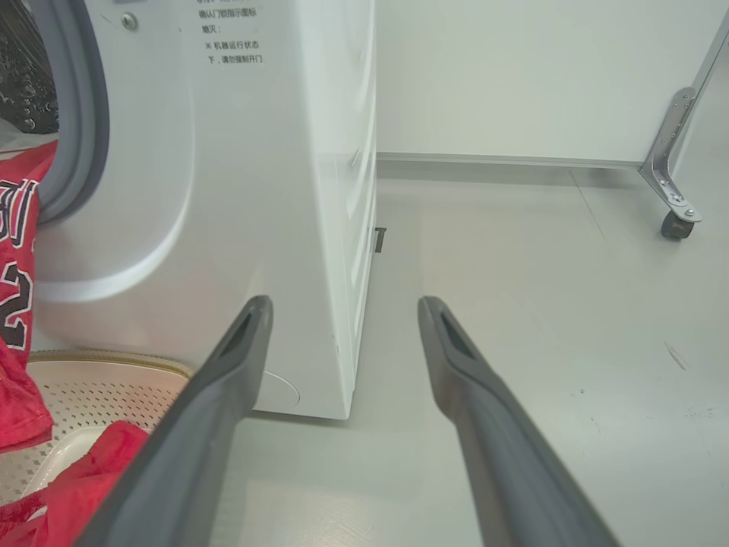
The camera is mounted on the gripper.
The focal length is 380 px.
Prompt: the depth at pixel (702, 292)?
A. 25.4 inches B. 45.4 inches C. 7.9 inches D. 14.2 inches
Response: A

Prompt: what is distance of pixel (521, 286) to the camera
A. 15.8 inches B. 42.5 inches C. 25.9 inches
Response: C

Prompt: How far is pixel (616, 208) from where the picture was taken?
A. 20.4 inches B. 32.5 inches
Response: B

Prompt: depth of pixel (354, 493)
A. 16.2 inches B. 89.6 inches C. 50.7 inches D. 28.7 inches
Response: A

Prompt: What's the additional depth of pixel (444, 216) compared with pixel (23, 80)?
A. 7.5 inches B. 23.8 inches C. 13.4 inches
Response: C

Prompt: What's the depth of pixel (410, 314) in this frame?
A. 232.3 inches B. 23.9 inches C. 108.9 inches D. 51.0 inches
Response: B

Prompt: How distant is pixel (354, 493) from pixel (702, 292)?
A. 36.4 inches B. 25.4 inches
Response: B

